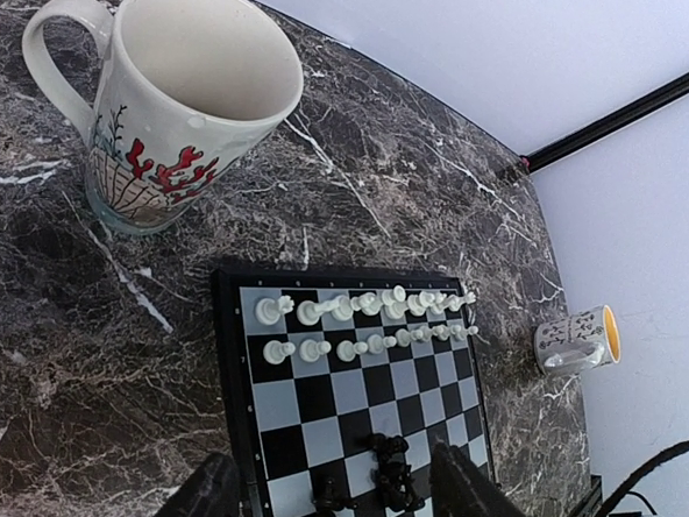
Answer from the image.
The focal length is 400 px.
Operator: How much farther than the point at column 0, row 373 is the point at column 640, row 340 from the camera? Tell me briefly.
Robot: Looks like 48.6 centimeters.
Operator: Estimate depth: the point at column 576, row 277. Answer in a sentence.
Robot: That's 77.7 centimeters.
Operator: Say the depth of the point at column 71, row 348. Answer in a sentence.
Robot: It's roughly 18.8 centimeters from the lens.
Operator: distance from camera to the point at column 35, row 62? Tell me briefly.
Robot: About 14.0 centimeters from the camera.
